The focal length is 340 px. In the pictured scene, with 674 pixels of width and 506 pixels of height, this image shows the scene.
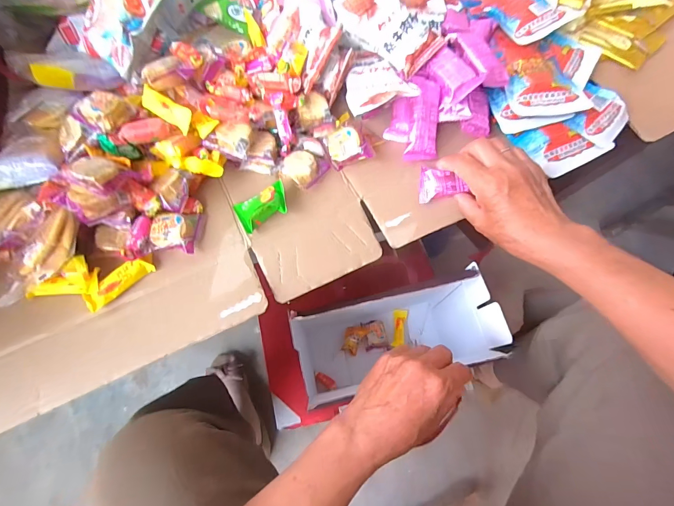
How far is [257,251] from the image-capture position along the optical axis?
14.89 inches

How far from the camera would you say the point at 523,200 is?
32.0 cm

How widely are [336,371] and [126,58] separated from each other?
1.897 ft

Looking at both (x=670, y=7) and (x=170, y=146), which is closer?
(x=170, y=146)

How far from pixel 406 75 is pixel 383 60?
0.036m

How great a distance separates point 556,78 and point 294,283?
422 mm

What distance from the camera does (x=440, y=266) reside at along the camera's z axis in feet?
2.712

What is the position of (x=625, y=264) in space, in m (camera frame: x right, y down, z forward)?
(0.231, 0.010, 0.278)

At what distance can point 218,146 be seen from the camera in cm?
38.2

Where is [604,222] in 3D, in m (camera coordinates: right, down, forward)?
(0.729, -0.082, 0.944)

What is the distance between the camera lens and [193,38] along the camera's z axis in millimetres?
483

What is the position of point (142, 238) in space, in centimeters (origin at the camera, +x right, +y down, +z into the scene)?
(-20.6, -1.6, 35.4)

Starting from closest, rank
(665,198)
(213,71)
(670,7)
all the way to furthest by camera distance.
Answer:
1. (213,71)
2. (670,7)
3. (665,198)

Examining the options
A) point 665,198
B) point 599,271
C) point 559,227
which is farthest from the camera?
point 665,198

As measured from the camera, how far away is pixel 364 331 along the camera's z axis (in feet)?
2.141

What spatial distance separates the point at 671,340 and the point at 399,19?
1.362 ft

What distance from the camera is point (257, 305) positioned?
0.357 meters

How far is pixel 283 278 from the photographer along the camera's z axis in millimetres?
380

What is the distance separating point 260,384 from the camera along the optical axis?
2.490ft

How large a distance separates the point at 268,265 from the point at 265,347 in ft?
1.151

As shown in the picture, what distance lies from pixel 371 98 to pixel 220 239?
9.35 inches

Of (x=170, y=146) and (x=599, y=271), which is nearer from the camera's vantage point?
(x=599, y=271)

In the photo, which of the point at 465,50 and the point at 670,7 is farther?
the point at 670,7
